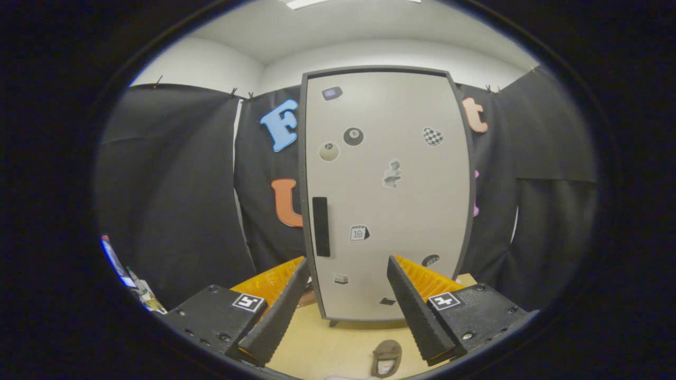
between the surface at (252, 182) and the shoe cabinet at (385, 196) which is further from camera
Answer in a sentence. Of the pair the surface at (252, 182) and the shoe cabinet at (385, 196), the one farther out is the surface at (252, 182).
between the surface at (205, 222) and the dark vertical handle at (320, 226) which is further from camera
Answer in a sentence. Of the pair the surface at (205, 222) and the dark vertical handle at (320, 226), the one farther out is the surface at (205, 222).
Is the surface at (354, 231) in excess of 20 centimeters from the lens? Yes.
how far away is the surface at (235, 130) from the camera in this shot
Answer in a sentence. The distance from the camera to the surface at (235, 130) is 93.8 centimeters.
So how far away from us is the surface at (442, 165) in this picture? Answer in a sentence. The range from the camera to the surface at (442, 165) is 30.4 centimeters.
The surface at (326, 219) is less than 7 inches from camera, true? No.
